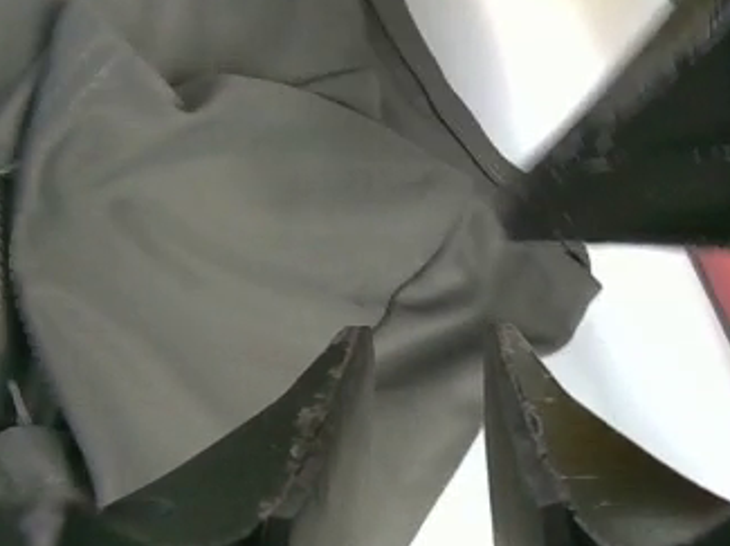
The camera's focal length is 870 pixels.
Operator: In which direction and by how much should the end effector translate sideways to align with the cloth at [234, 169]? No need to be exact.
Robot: Left by 2 in
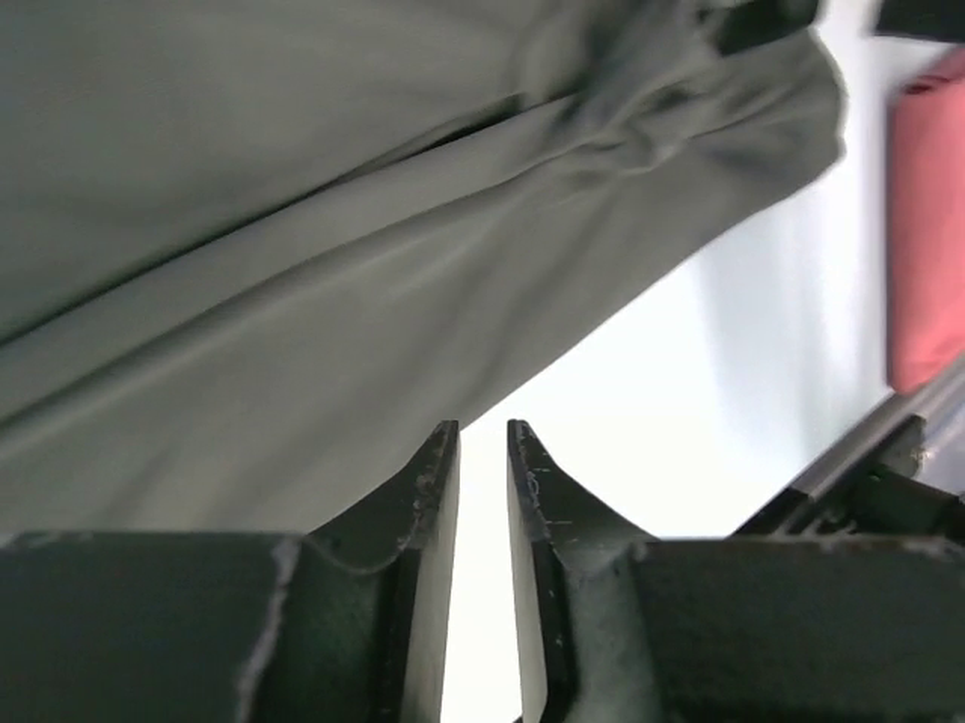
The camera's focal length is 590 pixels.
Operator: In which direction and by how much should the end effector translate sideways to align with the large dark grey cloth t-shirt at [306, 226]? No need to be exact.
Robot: Left by 2 in
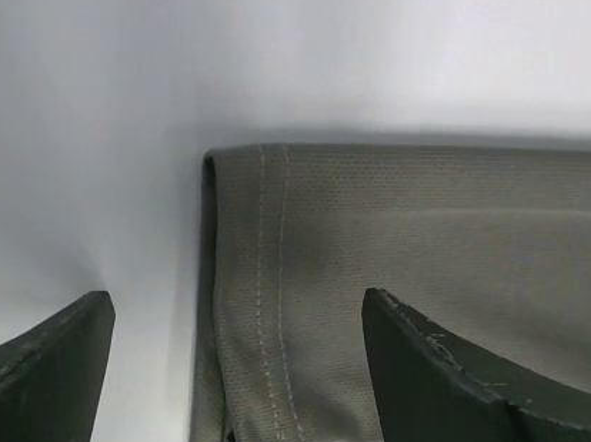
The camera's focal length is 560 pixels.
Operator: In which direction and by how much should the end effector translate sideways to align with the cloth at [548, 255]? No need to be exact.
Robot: Right by 4 in
